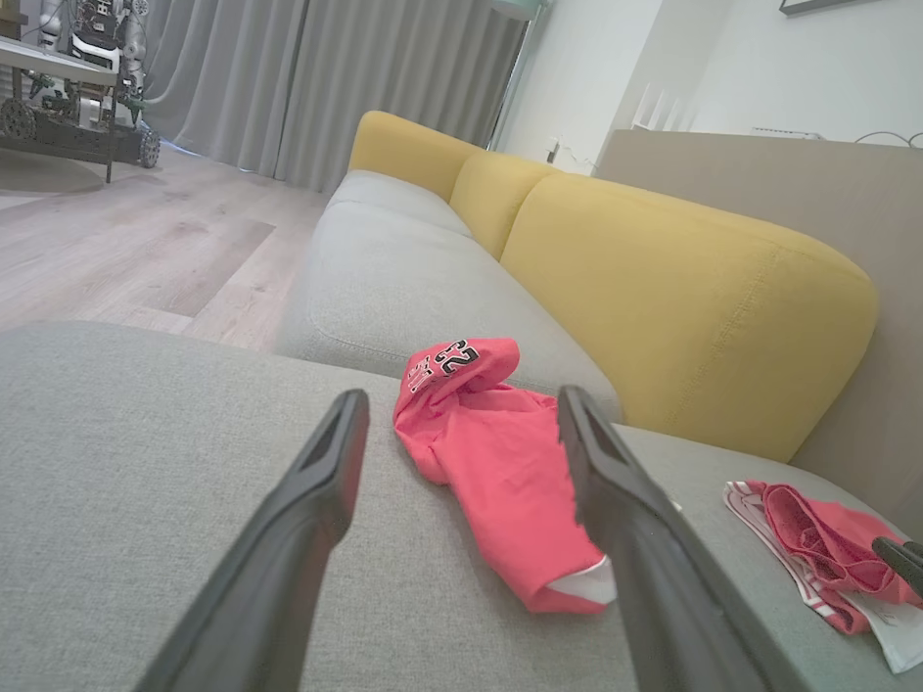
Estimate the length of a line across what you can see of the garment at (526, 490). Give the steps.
Real size ≈ 23.3 cm
Edges: (426, 349), (606, 602)
Size in the image = √((606 − 426)² + (602 − 349)²) = 310 px
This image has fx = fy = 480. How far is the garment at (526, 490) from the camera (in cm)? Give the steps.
Depth = focal length × real size / size in the image = 480 × 23.3 / 310 = 36.1 cm
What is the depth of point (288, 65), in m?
3.246
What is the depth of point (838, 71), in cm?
124.4
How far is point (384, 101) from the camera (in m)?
3.451
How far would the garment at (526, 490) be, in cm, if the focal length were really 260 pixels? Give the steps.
Depth = focal length × real size / size in the image = 260 × 23.3 / 310 = 19.5 cm
